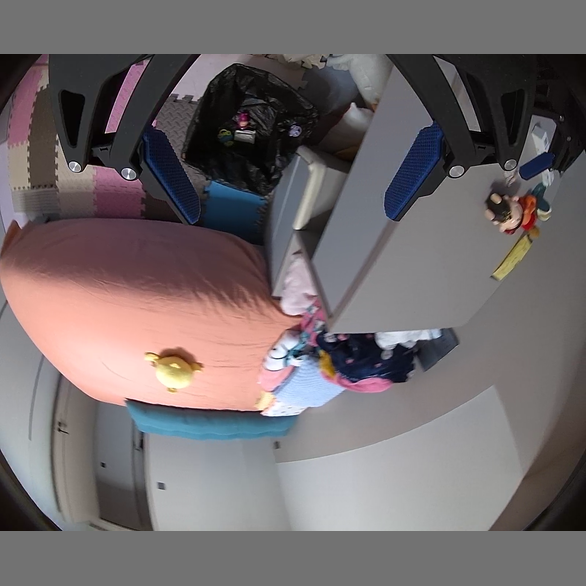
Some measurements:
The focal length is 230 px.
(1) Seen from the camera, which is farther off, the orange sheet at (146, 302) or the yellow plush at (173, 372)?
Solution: The yellow plush.
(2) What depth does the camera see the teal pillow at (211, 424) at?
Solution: 143.0 cm.
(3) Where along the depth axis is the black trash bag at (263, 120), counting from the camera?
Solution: 69.1 cm.
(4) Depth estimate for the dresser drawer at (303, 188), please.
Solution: 55.0 cm.
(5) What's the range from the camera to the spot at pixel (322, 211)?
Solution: 57.4 cm.
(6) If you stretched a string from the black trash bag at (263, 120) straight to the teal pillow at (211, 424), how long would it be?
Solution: 193.6 cm.
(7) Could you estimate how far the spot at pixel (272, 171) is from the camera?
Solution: 68.4 cm.
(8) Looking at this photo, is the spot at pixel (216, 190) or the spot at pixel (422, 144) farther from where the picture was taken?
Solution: The spot at pixel (216, 190).
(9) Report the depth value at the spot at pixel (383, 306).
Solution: 35.9 cm.
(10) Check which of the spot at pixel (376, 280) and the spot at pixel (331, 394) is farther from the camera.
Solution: The spot at pixel (331, 394).
